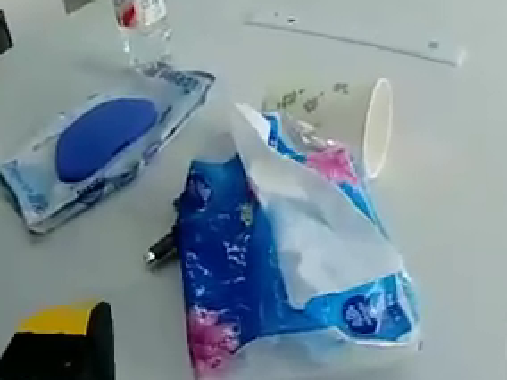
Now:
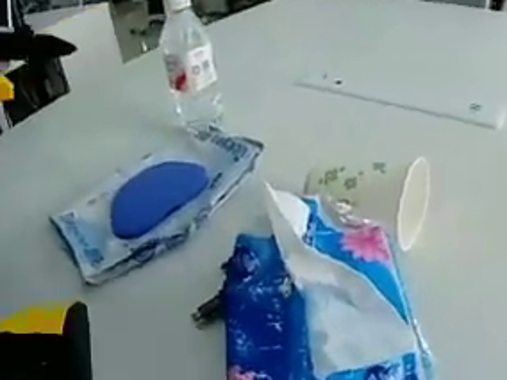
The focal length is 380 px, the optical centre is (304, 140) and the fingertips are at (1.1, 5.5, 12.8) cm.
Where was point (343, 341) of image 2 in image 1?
[319, 260]
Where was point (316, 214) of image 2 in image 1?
[277, 134]
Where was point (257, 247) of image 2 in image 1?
[212, 173]
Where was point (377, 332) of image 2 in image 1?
[356, 250]
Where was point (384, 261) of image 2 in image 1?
[352, 183]
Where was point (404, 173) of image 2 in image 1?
[368, 94]
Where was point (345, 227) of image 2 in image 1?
[307, 149]
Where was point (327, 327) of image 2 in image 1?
[299, 246]
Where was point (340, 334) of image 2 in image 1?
[315, 253]
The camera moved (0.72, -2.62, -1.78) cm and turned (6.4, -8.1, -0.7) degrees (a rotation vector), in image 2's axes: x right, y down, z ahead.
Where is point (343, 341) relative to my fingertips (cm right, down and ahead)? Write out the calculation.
Same point in image 1: (319, 260)
Lens distortion: too large to triangulate
Depth ≈ 14.8 cm
Right of the camera ≈ 1.7 cm
Down from the camera ≈ 8.7 cm
From the fingertips = (right, down, depth) - fingertips = (1.7, 8.7, 14.8) - (1.1, 5.5, 12.8) = (0.6, 3.2, 2.0) cm
Would closing now pinch that exact spot? no
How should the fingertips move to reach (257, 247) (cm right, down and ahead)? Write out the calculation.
Same point in image 1: (212, 173)
Lens distortion: too large to triangulate
Depth ≈ 24.3 cm
Right of the camera ≈ -3.1 cm
Down from the camera ≈ 7.0 cm
From the fingertips = (right, down, depth) - fingertips = (-3.1, 7.0, 24.3) - (1.1, 5.5, 12.8) = (-4.2, 1.5, 11.5) cm
Would closing now pinch that exact spot? no
